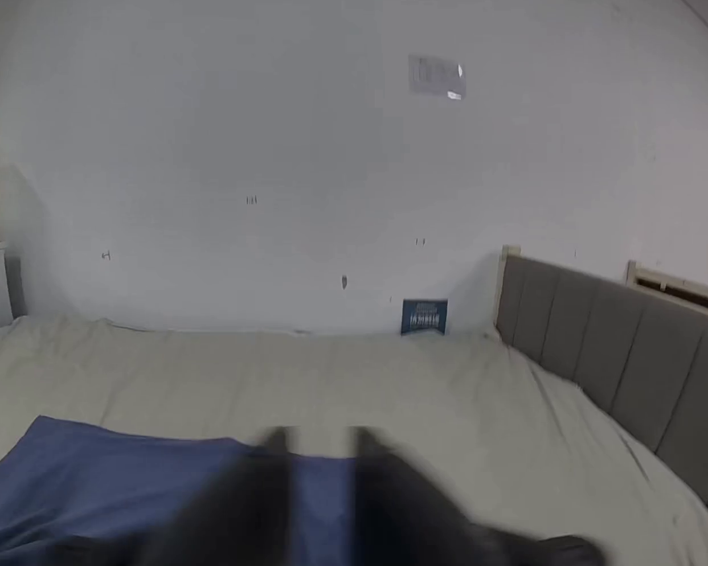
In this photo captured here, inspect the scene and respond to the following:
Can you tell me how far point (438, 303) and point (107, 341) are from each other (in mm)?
1202

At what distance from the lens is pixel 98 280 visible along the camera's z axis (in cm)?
108.3

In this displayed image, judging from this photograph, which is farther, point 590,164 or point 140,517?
point 590,164

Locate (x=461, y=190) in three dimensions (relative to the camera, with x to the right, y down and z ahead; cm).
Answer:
(40.8, -34.7, 115.0)

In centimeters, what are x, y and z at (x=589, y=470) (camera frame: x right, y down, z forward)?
(42.5, 32.4, 41.2)

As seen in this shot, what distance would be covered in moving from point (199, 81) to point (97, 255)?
2.697 ft

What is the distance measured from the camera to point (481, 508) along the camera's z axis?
386mm

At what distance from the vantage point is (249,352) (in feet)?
2.99

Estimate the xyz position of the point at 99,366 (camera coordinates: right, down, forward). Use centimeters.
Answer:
(-69.1, 22.8, 68.0)

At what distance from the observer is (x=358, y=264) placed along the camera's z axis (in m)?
1.17

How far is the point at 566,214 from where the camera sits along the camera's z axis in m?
1.20

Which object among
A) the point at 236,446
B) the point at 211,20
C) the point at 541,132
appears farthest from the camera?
the point at 541,132

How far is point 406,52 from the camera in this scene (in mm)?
1027

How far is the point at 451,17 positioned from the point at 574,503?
61.62 inches

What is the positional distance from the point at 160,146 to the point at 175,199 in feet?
0.73

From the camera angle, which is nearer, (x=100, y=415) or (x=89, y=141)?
(x=100, y=415)

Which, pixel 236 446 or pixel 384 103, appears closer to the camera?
pixel 236 446

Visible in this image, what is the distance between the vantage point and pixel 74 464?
0.34m

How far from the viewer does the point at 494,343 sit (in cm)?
104.0

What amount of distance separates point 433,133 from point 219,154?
787 mm

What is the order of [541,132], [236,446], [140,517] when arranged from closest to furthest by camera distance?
[140,517] → [236,446] → [541,132]

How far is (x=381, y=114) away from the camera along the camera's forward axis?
1072 millimetres

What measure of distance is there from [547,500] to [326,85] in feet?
4.28
